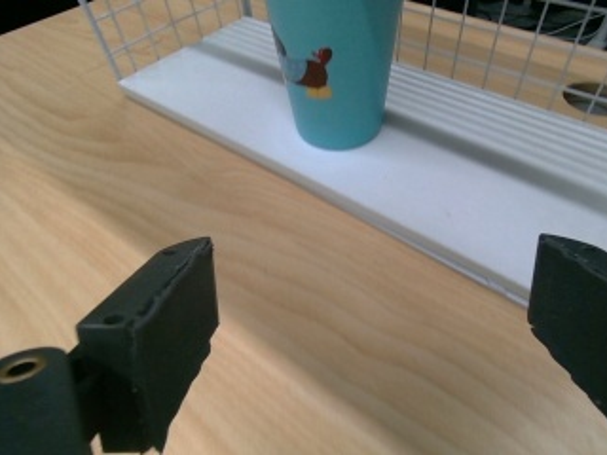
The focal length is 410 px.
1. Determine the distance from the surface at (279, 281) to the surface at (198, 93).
18.9 cm
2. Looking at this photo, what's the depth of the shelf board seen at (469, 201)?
23.7 cm
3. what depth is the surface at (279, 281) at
23.2 cm
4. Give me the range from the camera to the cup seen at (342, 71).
22.7 cm
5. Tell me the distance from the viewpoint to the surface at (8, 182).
30.7 cm
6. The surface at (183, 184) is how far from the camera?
29.0 cm
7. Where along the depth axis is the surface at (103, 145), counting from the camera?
32.8 cm
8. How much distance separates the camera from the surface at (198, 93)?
34.0 cm
